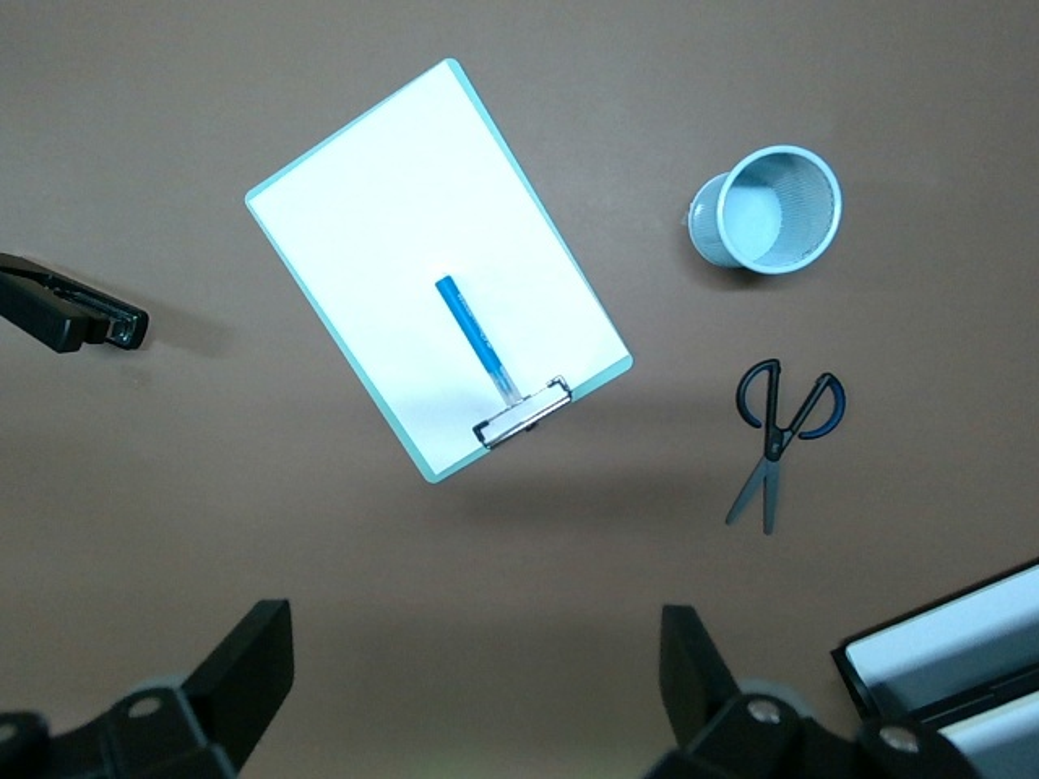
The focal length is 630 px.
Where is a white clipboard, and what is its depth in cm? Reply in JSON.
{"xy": [416, 195], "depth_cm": 54.7}
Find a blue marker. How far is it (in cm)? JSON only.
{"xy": [448, 291], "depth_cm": 54.4}
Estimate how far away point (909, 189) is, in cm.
53.5
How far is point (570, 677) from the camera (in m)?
0.614
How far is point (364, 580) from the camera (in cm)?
60.6
